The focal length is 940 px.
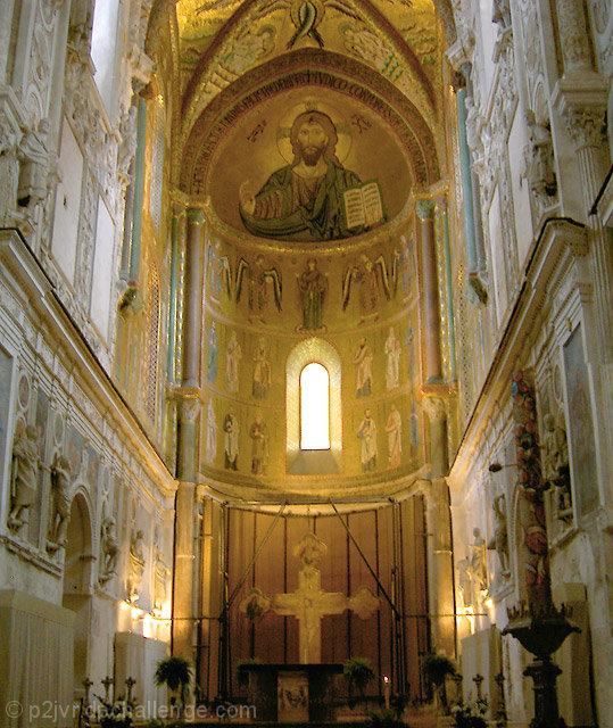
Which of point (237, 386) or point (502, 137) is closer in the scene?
point (502, 137)

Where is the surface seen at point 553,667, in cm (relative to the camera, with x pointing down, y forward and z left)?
(323, 1003, -263)

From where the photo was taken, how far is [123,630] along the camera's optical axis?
2041 centimetres

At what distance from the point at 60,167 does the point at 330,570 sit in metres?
16.5

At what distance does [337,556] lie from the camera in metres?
29.0

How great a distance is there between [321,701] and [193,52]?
63.5 ft

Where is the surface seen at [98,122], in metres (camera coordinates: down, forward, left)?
(-4.94, 19.23, 4.25)

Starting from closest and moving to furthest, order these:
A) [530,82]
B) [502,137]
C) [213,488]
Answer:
[530,82] → [502,137] → [213,488]

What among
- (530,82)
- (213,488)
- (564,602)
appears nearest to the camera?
(564,602)

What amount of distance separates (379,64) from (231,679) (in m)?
19.0

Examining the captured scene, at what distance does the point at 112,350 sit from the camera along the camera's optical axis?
793 inches

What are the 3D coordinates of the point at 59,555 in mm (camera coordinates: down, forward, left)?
(3194, 15695, 4113)

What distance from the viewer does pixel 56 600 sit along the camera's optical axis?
1544 centimetres

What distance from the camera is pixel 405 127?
29359 millimetres

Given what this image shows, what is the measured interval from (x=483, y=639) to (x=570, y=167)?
31.5 ft

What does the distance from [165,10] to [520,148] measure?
1206 centimetres

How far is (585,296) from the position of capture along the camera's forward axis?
12.3m

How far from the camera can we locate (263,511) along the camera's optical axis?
1139 inches

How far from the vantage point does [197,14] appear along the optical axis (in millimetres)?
27953

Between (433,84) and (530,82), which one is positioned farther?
(433,84)

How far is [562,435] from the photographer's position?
13.5 metres

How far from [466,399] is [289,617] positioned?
888 cm

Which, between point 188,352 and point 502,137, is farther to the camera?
point 188,352
